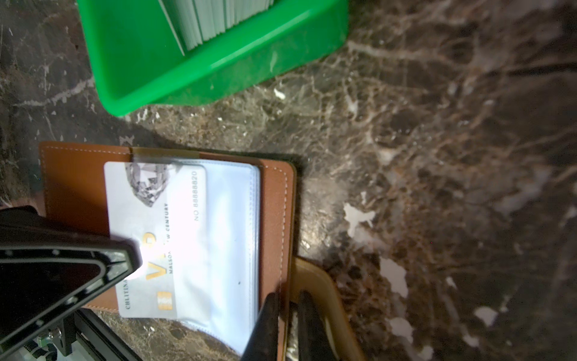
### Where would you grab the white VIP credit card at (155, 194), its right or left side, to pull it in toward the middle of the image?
Right

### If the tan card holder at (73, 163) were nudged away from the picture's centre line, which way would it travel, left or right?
Left

